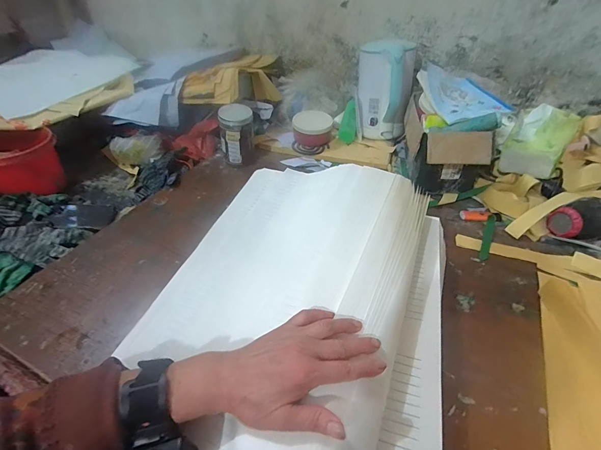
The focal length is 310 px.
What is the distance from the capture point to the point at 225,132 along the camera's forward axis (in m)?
0.78

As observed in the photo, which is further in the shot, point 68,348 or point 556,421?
point 68,348

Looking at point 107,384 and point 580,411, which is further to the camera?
point 580,411

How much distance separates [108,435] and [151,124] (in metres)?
0.78

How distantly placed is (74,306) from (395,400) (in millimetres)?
499

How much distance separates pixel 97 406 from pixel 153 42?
5.199 feet

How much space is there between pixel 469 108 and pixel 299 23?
630 mm

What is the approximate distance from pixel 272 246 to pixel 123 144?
63.3cm

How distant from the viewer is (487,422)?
15.62 inches

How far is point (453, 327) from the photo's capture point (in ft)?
1.65

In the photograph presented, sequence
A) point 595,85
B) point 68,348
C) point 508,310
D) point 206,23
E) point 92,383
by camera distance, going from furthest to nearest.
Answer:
point 206,23
point 595,85
point 508,310
point 68,348
point 92,383

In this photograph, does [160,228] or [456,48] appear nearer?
[160,228]

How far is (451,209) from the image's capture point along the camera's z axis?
0.72 meters

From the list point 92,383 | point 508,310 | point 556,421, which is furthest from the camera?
point 508,310

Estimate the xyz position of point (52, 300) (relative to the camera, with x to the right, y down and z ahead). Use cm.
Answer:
(-40.4, 12.2, 50.8)

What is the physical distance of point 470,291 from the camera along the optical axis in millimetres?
555

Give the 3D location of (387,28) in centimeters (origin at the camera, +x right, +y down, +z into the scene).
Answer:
(25.0, -56.2, 89.1)

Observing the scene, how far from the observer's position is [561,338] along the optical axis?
0.48m

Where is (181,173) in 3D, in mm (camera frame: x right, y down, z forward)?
(-305, -131, 796)

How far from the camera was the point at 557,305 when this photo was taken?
1.680 ft

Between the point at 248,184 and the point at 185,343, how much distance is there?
33.6 cm

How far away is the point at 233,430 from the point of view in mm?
282

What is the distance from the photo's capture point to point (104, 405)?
0.25 m
